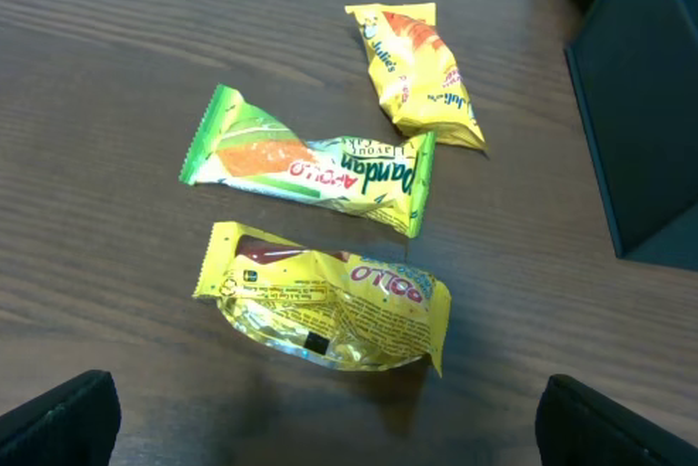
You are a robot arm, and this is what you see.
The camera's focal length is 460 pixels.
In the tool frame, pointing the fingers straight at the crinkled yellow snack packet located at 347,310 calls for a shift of 10 mm to the right and 36 mm down.
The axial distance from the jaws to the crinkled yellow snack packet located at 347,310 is 82 mm.
